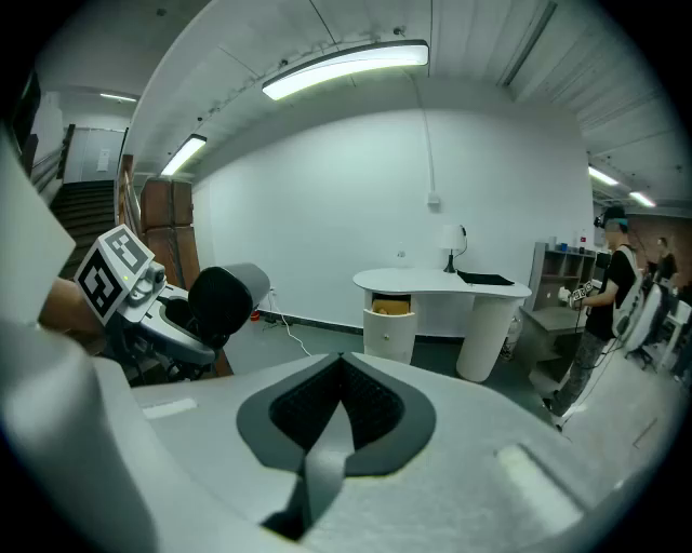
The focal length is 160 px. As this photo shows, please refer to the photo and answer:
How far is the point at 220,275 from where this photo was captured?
0.135 m

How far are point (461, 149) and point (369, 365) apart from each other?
169.7cm

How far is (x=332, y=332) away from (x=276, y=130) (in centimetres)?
240.8

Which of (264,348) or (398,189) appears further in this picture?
(264,348)

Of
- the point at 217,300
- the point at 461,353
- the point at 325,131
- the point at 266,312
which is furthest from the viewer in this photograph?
the point at 266,312

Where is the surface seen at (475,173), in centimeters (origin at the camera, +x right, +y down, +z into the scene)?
(106.4, -83.9, 99.6)

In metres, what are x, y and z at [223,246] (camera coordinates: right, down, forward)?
(-1.828, -0.437, 2.114)

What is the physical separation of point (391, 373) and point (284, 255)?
6.047ft

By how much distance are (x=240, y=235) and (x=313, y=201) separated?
1.174m

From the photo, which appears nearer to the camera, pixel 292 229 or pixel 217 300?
pixel 217 300

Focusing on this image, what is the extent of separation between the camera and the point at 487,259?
112.9 centimetres

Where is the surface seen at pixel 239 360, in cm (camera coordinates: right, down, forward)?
(-101.6, 81.6, 131.6)

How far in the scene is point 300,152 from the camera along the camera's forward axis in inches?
55.62

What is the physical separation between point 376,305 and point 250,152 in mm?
2286

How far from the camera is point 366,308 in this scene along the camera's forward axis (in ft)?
3.814

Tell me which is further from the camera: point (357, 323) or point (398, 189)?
point (357, 323)

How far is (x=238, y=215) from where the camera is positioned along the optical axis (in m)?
1.867

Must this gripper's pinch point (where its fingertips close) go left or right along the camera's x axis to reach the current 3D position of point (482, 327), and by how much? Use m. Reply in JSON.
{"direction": "right", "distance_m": 0.916}

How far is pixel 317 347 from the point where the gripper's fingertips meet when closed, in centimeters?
158.4

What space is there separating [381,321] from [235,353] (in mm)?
1553

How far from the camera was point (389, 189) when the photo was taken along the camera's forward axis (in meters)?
1.265

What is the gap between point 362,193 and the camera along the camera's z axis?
4.412ft

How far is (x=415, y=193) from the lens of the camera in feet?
3.965

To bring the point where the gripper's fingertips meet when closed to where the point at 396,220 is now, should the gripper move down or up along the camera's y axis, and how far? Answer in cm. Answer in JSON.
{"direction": "up", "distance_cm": 52.0}

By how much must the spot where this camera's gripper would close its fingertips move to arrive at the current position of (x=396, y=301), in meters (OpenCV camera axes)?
(0.338, 0.116, 0.915)

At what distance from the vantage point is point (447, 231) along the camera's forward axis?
3.506 feet

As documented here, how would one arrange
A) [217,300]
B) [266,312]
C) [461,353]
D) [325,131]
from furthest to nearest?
1. [266,312]
2. [325,131]
3. [461,353]
4. [217,300]
